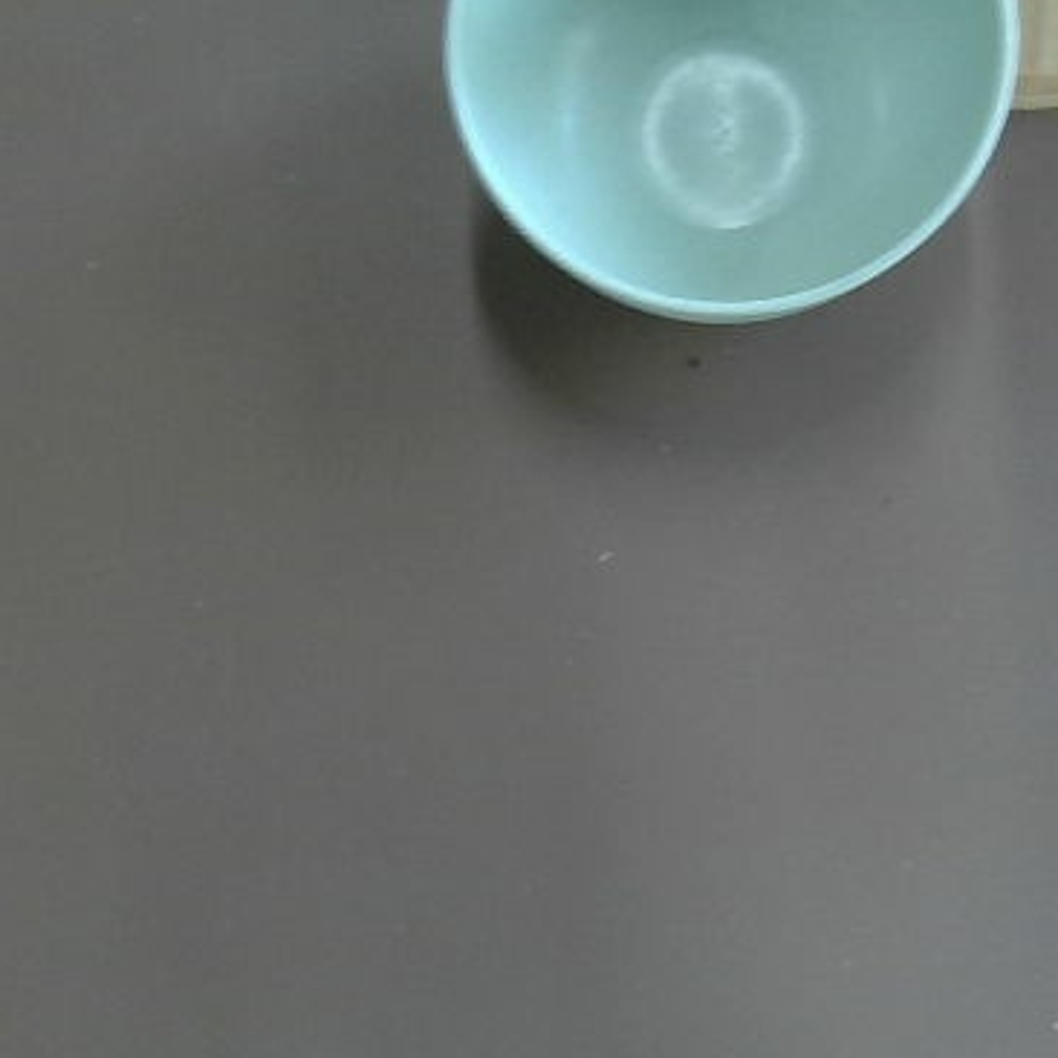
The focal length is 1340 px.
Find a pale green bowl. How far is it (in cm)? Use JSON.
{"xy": [729, 88], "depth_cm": 36.5}
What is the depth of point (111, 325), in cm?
36.9
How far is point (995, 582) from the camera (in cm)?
36.0
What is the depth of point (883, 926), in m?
0.353
